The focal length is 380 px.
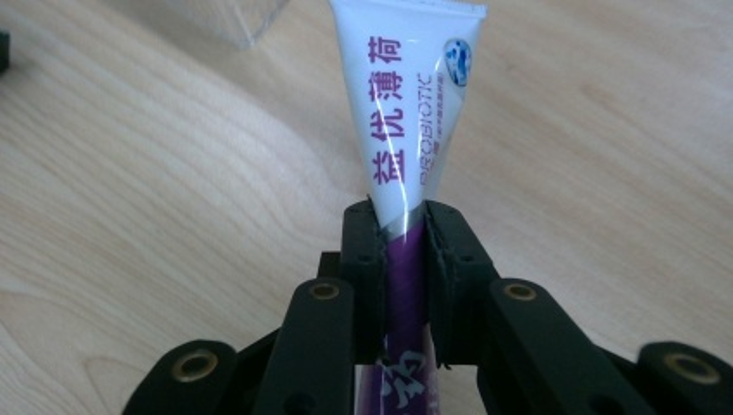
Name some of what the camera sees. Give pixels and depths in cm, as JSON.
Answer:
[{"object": "toothpaste tube", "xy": [403, 104], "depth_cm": 9.0}]

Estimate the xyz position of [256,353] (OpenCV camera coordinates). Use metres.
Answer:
(-0.019, 0.026, 0.067)

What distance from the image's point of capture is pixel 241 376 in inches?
2.41

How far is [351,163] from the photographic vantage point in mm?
173

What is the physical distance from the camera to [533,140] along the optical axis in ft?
0.572

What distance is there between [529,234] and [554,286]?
0.079 ft

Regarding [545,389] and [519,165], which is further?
[519,165]

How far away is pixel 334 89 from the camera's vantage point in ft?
0.591

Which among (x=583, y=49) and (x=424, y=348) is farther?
(x=583, y=49)

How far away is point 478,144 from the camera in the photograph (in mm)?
174

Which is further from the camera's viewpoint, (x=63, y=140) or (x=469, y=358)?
(x=63, y=140)

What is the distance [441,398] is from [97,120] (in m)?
0.201

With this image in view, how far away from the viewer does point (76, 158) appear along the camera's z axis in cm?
17.4

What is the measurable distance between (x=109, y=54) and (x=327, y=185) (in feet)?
0.423

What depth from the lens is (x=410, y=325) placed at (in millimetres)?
92

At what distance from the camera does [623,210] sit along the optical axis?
0.550 ft

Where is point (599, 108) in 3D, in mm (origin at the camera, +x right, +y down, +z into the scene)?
(112, -48, 178)
